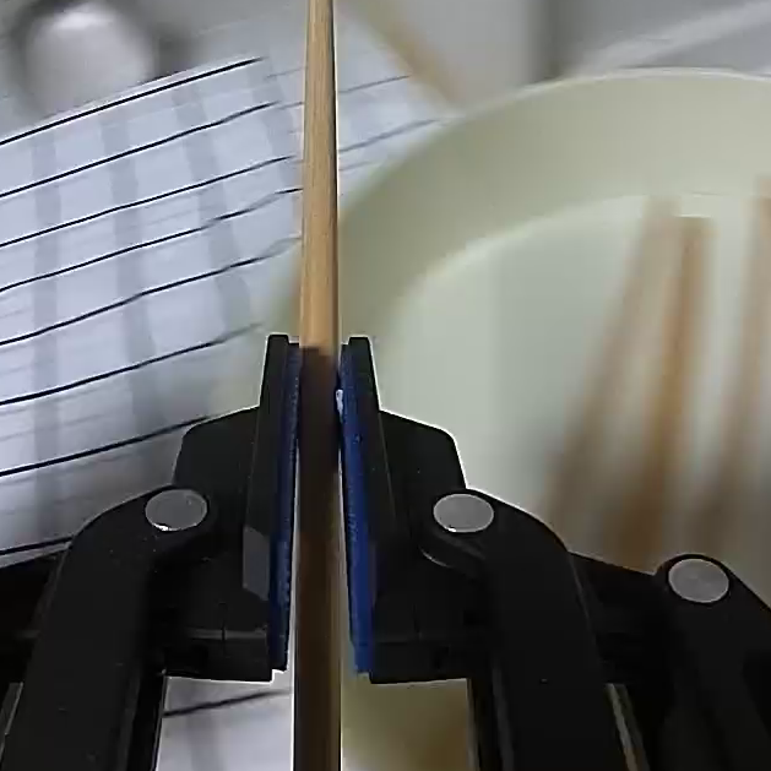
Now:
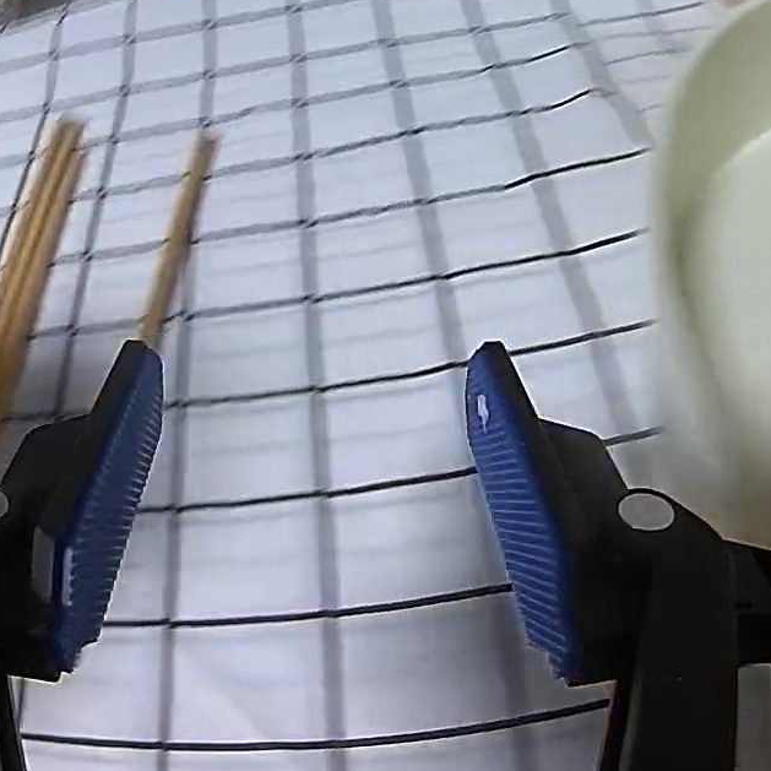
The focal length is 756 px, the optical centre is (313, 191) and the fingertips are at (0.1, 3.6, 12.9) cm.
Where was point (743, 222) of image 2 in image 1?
[423, 355]
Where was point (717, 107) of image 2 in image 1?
[389, 243]
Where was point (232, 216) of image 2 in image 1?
out of view
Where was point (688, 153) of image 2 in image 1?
[354, 295]
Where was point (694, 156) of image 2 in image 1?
[363, 295]
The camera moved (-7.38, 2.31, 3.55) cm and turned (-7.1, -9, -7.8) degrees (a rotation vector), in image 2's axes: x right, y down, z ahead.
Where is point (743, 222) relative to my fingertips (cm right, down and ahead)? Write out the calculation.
Same point in image 1: (423, 355)
Lens distortion: too large to triangulate
Depth by eye ≈ 22.9 cm
Right of the camera ≈ 14.8 cm
Down from the camera ≈ 1.1 cm
Offset = (right, down, depth) - fingertips = (14.8, 1.1, 22.9) - (0.1, 3.6, 12.9) = (14.7, -2.5, 10.0) cm
Between the fingers? no
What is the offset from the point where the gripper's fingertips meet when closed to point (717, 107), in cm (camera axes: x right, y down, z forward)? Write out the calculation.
Same point in image 1: (389, 243)
Lens distortion: too large to triangulate
Depth by eye ≈ 22.5 cm
Right of the camera ≈ 13.5 cm
Down from the camera ≈ -2.8 cm
Offset = (right, down, depth) - fingertips = (13.5, -2.8, 22.5) - (0.1, 3.6, 12.9) = (13.4, -6.4, 9.6) cm
Between the fingers? no
